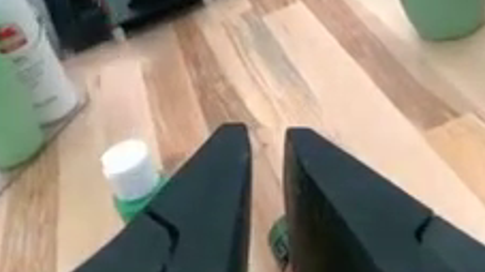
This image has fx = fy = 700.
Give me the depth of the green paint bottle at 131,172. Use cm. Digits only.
37.7

